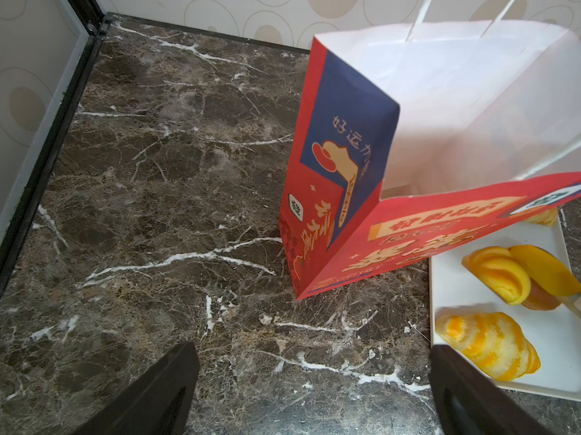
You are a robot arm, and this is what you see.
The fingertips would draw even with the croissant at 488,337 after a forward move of one hundred sixty millimetres.
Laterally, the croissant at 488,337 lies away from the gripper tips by two hundred thirty-six millimetres right.
